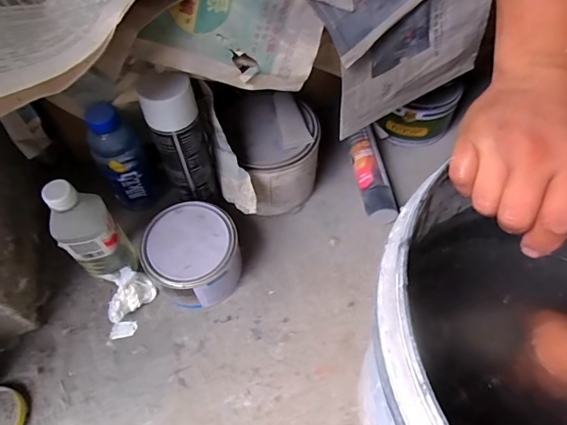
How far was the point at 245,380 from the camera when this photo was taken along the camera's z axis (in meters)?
0.57

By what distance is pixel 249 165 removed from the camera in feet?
1.94

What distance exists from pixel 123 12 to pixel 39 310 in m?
0.47

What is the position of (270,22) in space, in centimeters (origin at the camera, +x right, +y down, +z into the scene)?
(-1.3, -18.7, 39.9)

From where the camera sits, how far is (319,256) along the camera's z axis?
663 mm

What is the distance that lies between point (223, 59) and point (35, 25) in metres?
0.17

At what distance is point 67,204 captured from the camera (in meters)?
0.46

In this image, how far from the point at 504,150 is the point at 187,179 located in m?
0.42

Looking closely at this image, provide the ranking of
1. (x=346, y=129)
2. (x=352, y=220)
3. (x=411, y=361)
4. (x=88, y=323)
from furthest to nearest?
(x=352, y=220) > (x=88, y=323) > (x=346, y=129) > (x=411, y=361)

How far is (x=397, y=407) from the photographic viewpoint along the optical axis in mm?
242

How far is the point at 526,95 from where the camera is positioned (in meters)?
0.27

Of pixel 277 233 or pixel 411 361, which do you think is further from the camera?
pixel 277 233

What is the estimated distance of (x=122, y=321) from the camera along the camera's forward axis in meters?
0.61

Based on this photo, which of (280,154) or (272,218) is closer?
(280,154)

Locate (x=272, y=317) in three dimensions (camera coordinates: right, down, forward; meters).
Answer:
(-0.016, 0.154, 0.613)

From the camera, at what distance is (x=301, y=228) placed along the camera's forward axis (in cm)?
68.9

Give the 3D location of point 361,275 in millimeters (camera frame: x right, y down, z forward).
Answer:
(120, 97, 641)

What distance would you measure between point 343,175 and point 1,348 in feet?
1.93

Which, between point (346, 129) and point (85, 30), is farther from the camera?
point (346, 129)

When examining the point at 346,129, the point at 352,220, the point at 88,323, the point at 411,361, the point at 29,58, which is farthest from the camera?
the point at 352,220

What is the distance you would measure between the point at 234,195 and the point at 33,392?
0.38m

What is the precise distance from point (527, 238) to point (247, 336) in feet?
1.36

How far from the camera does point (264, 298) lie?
0.63 metres
